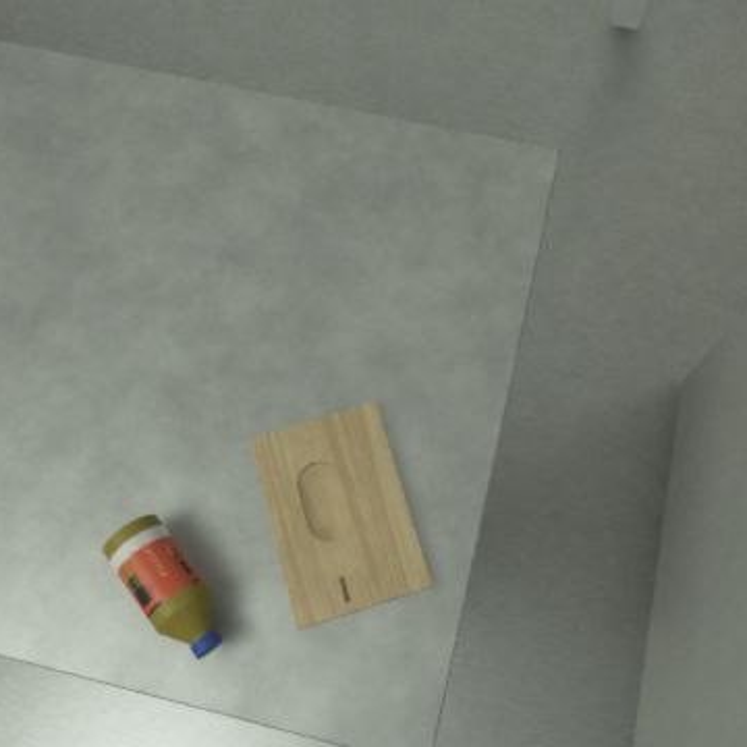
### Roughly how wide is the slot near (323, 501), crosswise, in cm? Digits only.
4.7

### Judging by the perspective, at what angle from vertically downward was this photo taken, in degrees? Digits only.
21

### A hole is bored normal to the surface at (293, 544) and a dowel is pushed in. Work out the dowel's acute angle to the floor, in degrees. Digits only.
90

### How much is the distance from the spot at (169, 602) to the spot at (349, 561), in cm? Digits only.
18.4

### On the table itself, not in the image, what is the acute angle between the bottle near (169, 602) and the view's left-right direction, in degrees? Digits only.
52

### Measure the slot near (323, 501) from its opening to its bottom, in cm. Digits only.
0.8

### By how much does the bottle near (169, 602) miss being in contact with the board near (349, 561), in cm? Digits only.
7.3

